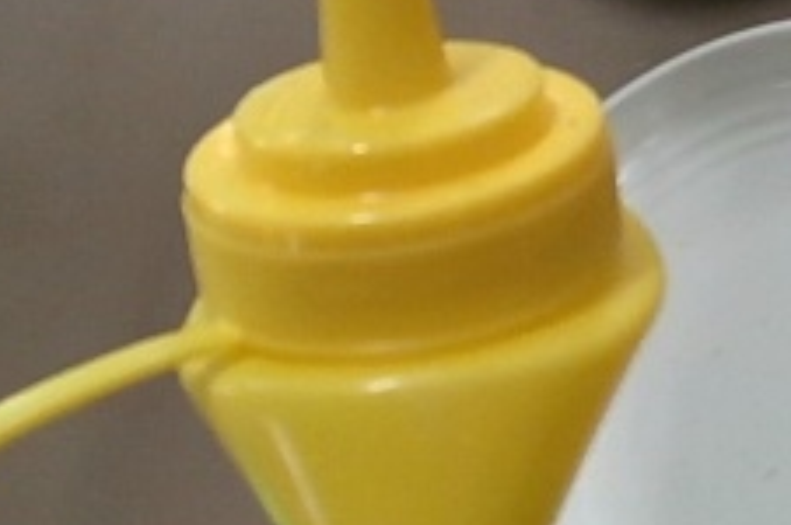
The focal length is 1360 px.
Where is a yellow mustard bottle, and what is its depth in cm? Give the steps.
Location: (425, 271)
Endpoints: (201, 301), (601, 417)
Size in pixels = √((601 - 201)² + (417 - 301)²) = 416 px
True size ≈ 3.6 cm
Depth = focal length × true size / size in pixels = 1360 × 3.6 / 416 = 11.8 cm
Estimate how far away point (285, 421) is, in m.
0.110
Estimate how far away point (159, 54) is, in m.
0.580
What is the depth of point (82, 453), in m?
0.478
